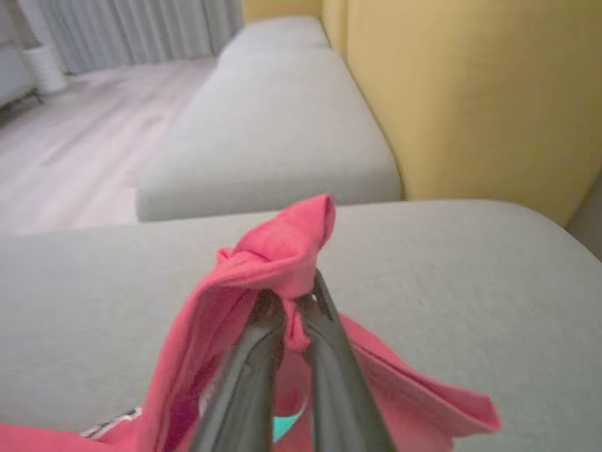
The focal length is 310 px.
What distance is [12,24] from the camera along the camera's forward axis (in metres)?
2.686

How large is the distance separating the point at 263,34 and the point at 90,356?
210.4 centimetres

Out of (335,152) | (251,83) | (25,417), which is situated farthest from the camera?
(251,83)

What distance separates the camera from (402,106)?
65.6 centimetres

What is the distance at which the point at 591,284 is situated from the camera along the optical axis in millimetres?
329

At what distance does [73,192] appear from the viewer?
1.328m

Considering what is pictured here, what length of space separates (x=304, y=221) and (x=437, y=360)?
229 mm

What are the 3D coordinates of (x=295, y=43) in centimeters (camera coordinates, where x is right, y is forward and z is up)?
(-2.9, 162.1, 91.5)

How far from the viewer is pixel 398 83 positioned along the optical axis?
69.0 centimetres

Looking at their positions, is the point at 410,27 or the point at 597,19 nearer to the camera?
the point at 597,19

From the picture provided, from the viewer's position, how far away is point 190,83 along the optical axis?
2594 mm

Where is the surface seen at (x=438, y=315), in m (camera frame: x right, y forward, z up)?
(0.133, 0.297, -0.087)

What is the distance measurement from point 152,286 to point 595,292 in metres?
0.478

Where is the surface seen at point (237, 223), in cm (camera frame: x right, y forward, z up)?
(-9.4, 45.3, 0.3)

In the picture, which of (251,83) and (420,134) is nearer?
(420,134)

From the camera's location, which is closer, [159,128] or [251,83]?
[251,83]

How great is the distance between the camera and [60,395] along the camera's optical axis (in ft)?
0.814

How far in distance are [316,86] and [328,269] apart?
77.8 cm

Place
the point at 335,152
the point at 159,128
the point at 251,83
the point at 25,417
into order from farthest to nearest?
1. the point at 159,128
2. the point at 251,83
3. the point at 335,152
4. the point at 25,417

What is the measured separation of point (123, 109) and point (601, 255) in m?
2.593

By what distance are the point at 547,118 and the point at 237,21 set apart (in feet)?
11.502

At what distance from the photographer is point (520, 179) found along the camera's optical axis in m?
0.533

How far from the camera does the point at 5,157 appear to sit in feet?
5.636
